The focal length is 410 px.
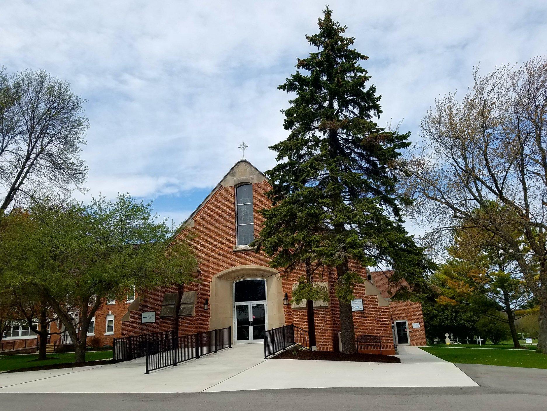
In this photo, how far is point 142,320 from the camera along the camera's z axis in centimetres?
1907

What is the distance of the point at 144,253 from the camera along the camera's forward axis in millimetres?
14682

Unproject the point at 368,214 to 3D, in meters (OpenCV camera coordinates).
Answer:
(2.96, 0.29, 12.85)

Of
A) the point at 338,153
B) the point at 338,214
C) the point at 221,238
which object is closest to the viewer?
the point at 338,214

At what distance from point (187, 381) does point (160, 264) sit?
5816 millimetres

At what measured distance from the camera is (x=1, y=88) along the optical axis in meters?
15.7

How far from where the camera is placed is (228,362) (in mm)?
13113

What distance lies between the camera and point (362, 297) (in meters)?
16.8

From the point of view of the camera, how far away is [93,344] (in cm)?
3049

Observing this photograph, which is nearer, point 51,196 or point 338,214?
point 338,214

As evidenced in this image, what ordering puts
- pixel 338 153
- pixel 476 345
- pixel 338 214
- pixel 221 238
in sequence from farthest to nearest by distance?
pixel 476 345 → pixel 221 238 → pixel 338 153 → pixel 338 214

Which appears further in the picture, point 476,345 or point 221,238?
point 476,345

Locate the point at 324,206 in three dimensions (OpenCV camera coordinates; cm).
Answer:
(172, 5, 1389)

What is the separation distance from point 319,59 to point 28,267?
12.0 m

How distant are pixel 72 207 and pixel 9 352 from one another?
22.0 metres

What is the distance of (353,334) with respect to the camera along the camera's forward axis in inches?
542

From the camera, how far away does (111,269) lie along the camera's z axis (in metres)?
13.8

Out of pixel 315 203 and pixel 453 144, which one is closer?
pixel 315 203

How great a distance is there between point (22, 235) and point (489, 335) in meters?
39.9

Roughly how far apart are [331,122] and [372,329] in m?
8.36

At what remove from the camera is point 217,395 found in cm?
823

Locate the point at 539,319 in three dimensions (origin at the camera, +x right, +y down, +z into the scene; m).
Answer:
(11.50, 4.92, 17.81)

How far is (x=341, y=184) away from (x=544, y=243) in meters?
9.81
